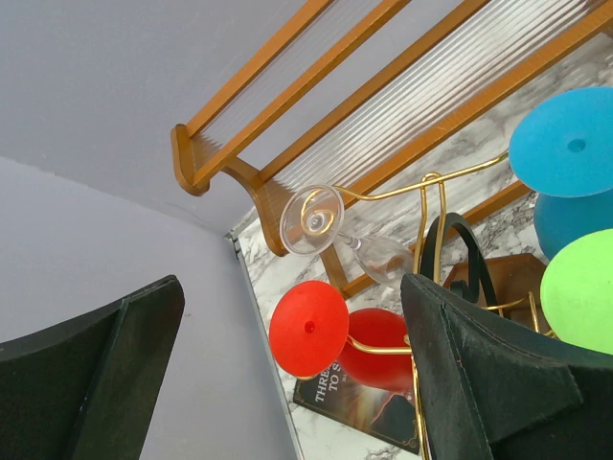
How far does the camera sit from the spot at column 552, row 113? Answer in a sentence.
The camera is separated from the spot at column 552, row 113 by 9.4 inches.
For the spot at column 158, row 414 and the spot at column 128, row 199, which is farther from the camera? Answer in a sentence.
Between the spot at column 158, row 414 and the spot at column 128, row 199, the more distant from the lens is the spot at column 128, row 199.
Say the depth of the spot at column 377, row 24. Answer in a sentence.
The distance from the camera to the spot at column 377, row 24 is 12.6 inches.
